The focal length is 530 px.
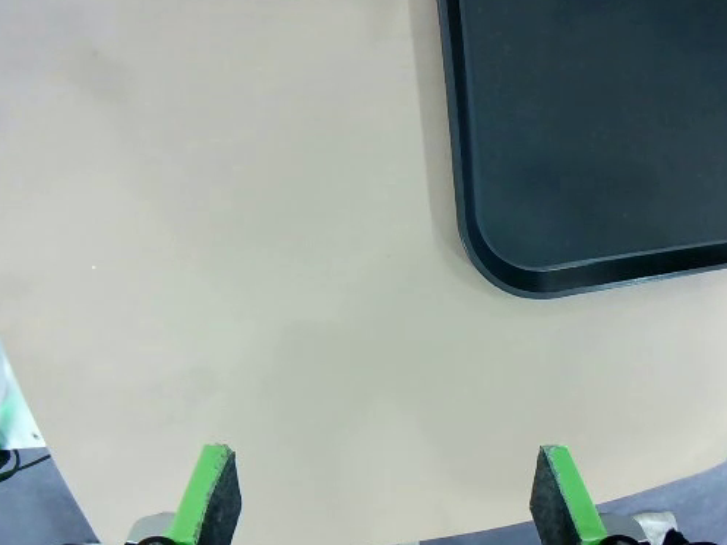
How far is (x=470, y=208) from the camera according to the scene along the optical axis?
29.3cm

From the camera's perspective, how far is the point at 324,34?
10.31 inches

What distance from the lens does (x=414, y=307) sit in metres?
0.323

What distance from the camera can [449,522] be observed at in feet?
1.301

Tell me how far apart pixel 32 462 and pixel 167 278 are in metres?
1.589

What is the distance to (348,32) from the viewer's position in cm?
26.2

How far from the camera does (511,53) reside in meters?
0.267

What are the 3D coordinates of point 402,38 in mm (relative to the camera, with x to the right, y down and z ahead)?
(20, -127, 265)

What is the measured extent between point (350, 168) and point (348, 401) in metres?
0.154

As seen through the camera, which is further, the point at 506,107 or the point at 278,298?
the point at 278,298

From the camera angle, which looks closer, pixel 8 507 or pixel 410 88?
pixel 410 88

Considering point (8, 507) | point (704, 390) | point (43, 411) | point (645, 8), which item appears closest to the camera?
point (645, 8)

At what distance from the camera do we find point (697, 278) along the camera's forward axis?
33.1cm

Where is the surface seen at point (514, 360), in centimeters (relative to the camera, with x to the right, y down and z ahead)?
(10.2, 5.9, 34.3)

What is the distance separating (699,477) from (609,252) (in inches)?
72.62

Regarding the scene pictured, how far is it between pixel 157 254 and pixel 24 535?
1.973 metres

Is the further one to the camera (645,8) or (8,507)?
(8,507)

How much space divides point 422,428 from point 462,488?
0.074m

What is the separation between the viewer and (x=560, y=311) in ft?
1.089

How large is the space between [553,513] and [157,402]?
30.0 cm

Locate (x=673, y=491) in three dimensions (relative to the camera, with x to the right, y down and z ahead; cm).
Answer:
(114.4, 80.3, 159.3)

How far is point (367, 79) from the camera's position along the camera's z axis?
0.895ft

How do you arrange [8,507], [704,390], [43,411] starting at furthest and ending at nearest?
[8,507]
[704,390]
[43,411]
